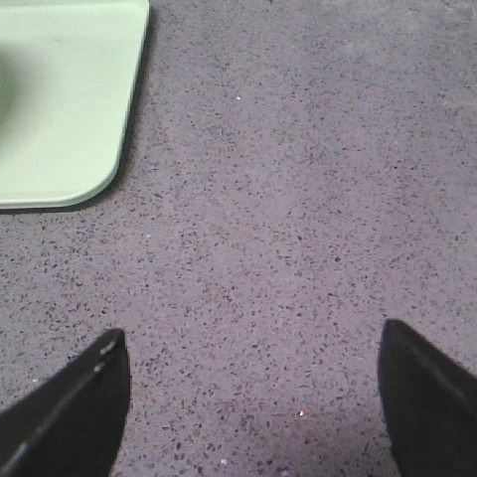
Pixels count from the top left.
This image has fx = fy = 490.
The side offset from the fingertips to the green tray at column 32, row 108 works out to 17.5cm to the left.
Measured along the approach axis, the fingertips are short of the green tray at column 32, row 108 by 29.1cm.
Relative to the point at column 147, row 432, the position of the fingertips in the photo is higher.
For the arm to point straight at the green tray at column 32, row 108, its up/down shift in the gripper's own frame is 2.3cm up.
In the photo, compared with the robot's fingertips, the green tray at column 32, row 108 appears higher.
